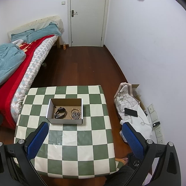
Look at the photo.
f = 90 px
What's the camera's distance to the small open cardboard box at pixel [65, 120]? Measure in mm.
~398 mm
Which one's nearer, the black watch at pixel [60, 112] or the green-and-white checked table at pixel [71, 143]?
the green-and-white checked table
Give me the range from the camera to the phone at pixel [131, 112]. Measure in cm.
~80.5 cm
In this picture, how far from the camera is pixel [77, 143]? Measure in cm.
~38.5 cm
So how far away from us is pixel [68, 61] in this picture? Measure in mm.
~1615 mm
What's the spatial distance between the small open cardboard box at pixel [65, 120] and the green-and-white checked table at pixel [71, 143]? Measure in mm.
~124 mm
